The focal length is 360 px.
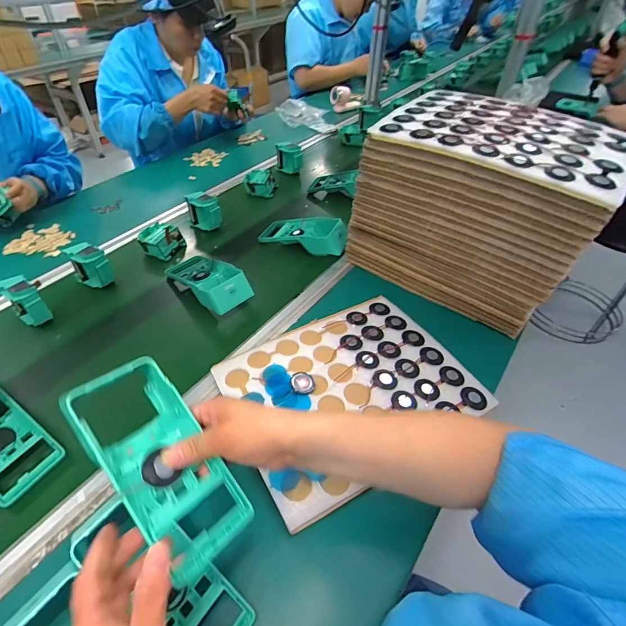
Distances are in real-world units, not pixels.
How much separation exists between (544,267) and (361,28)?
166.5 cm

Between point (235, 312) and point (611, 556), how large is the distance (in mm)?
534

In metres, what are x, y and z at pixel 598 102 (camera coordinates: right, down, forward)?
(0.767, -0.571, 1.057)

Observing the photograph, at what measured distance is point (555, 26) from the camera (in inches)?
81.59

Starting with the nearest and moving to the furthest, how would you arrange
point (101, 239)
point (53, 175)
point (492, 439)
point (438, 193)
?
point (492, 439) → point (438, 193) → point (101, 239) → point (53, 175)

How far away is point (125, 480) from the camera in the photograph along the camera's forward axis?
0.919ft

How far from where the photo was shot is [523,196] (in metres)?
0.48

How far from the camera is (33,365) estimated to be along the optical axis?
529 millimetres

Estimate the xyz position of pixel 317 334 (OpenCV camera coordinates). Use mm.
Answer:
(5, 34, 571)

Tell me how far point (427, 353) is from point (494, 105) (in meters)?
0.40

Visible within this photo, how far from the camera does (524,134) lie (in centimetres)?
51.4

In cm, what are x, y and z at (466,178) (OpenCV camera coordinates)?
(19.9, -17.8, 49.9)

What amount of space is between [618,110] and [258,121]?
104.3cm

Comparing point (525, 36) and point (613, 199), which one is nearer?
point (613, 199)

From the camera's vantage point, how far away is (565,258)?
0.49m

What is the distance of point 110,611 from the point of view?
0.23 metres

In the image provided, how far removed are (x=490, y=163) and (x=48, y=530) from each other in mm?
676

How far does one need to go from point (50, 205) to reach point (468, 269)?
38.76 inches

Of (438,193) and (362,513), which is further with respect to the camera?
(438,193)

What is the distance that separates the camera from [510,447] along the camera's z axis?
0.32 metres

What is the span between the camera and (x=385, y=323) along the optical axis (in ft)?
1.95

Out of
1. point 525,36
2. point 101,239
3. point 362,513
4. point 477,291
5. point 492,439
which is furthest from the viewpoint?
point 525,36

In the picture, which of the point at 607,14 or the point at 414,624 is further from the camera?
the point at 607,14
